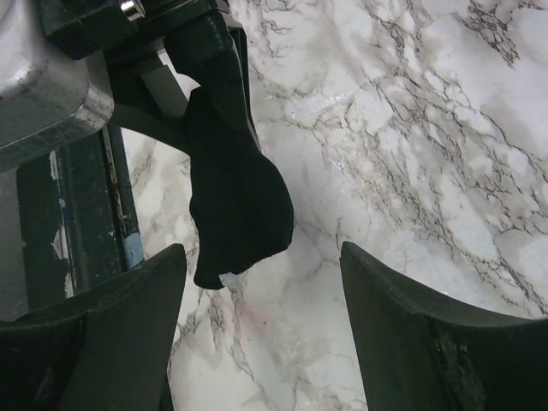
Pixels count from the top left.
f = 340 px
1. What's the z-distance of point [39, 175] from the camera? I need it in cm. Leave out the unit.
40.0
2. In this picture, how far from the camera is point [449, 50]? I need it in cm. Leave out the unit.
29.7
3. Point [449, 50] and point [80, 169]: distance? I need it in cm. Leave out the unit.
40.4
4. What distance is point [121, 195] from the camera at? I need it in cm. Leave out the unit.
37.8
